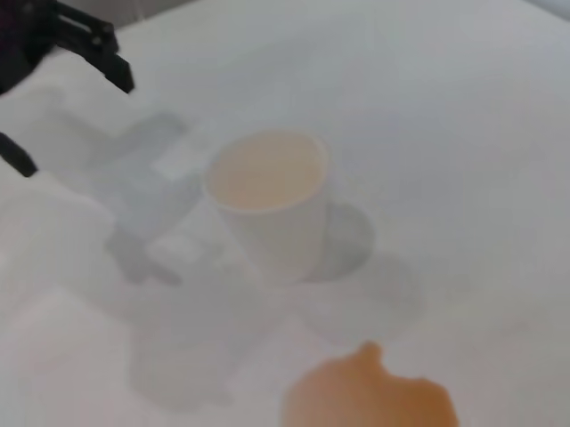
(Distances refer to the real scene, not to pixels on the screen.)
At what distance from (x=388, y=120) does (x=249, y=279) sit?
192 millimetres

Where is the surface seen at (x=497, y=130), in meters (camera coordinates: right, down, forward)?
(0.164, -0.067, 0.431)

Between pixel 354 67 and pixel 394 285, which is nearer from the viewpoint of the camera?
pixel 394 285

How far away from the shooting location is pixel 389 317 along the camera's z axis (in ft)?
1.09

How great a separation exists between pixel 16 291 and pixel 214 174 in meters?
0.19

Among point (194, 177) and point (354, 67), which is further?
point (354, 67)

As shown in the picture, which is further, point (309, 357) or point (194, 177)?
point (194, 177)

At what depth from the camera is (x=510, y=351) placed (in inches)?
11.99

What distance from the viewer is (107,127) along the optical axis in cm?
52.8

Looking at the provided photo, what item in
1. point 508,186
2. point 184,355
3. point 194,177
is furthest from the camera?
point 194,177

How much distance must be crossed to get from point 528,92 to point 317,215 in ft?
0.82

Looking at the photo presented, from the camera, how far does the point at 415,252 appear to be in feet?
1.19

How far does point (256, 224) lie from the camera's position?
0.992 feet

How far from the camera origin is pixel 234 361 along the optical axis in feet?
1.08

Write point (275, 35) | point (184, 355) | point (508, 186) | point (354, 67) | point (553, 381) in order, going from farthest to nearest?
point (275, 35), point (354, 67), point (508, 186), point (184, 355), point (553, 381)

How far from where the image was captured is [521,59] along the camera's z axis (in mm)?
488

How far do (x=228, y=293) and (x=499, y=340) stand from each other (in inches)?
6.76

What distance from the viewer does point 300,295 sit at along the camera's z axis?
0.35m

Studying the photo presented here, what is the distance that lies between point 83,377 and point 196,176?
184 mm

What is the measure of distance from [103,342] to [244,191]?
0.14 m

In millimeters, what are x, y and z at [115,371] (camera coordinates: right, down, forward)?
(-110, 98, 340)

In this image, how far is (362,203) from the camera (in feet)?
1.32

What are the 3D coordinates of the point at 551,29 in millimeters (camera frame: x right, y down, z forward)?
(244, -174, 510)
